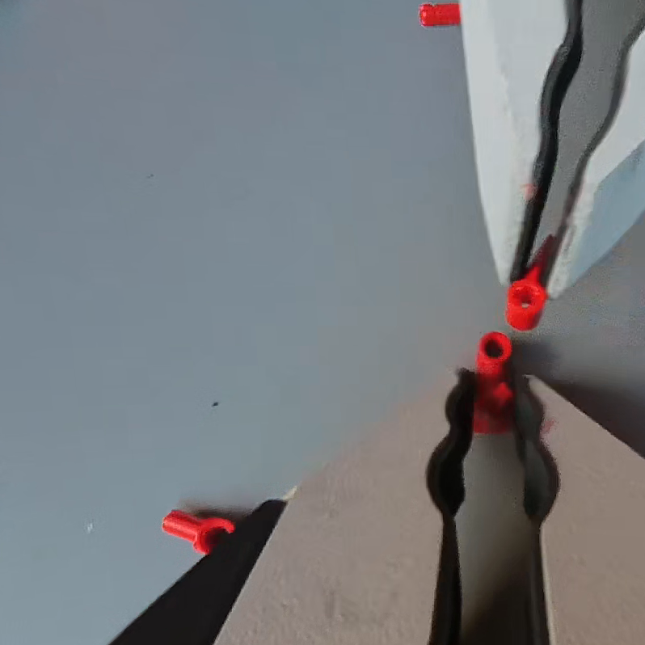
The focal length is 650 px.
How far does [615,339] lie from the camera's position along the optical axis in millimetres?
154

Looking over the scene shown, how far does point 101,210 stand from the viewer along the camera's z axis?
17.3 centimetres

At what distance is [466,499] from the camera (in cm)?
14.0

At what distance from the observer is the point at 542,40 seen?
11.4cm

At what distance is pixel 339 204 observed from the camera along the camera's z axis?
17.2 centimetres

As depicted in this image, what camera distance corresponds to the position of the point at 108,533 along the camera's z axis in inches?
5.62

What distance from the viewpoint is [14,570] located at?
14.1cm

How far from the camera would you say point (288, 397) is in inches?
6.01

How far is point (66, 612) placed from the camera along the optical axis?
13.7cm
